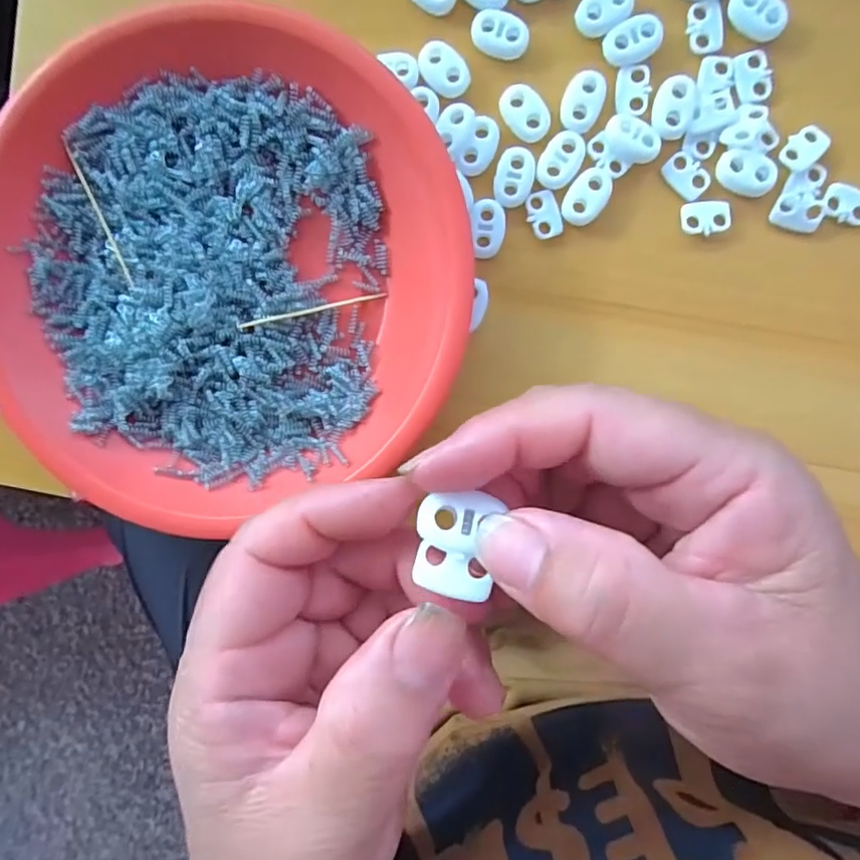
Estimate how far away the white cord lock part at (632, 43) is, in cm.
21.9
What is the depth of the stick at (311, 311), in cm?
23.3
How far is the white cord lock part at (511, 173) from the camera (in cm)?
22.4
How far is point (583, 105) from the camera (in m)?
0.219
